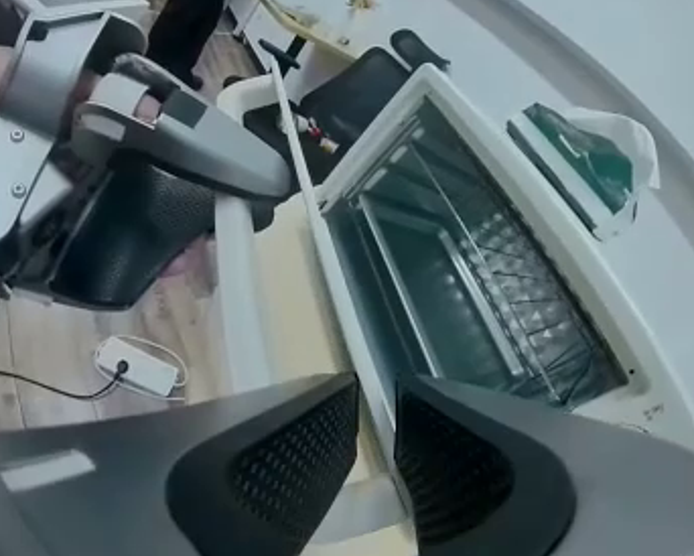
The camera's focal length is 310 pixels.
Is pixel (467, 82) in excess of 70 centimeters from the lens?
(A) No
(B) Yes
B
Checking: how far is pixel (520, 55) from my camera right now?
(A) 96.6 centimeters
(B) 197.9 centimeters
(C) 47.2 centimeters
A
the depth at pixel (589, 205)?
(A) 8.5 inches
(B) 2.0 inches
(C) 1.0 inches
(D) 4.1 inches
A
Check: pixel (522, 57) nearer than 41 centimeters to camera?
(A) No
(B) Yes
A
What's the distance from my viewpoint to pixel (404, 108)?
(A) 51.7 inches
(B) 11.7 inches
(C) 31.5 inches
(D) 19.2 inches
B
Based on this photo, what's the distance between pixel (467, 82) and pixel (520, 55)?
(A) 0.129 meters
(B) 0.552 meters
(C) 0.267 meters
C
